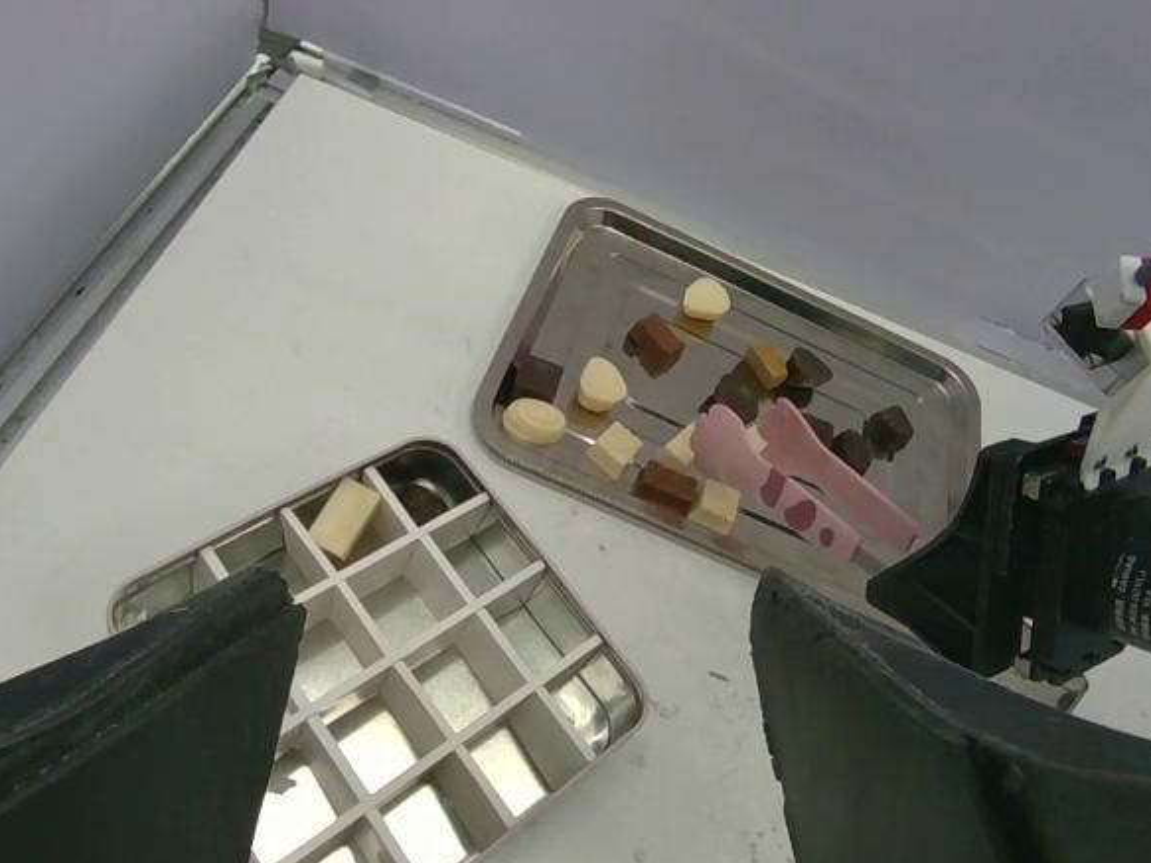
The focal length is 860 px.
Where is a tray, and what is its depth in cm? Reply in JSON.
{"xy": [470, 696], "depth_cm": 41.0}
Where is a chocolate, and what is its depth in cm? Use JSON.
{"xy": [668, 488], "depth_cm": 52.1}
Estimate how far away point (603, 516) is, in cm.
51.3
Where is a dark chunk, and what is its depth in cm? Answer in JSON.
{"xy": [889, 429], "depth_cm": 60.8}
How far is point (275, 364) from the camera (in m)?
0.503
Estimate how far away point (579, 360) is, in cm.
57.0
